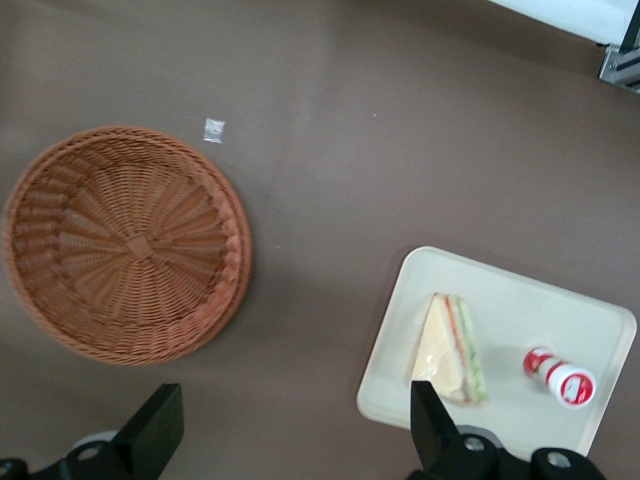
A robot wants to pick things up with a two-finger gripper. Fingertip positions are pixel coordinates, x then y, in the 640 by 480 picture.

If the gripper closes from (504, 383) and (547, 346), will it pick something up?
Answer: No

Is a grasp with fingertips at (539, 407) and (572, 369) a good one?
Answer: No

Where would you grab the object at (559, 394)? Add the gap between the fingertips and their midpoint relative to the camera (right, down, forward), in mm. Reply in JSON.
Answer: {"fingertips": [[545, 400], [576, 356]], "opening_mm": 74, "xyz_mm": [326, 182, 528]}

